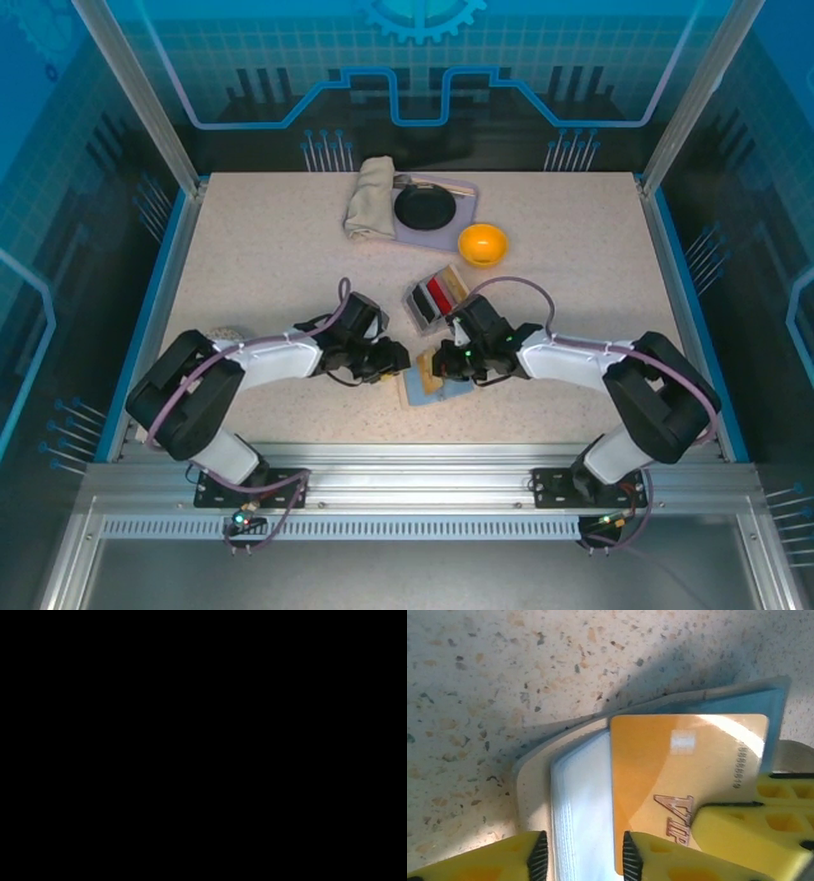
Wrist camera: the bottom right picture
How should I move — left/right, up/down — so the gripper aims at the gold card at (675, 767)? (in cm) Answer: The lateral and vertical move bringing the gripper in line with the gold card at (675, 767) is 3.5 centimetres right and 0.8 centimetres up.
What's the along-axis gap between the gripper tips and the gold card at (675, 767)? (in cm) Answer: Counting only the direction the gripper points, the gold card at (675, 767) is ahead of the jaw tips by 3.3 centimetres.
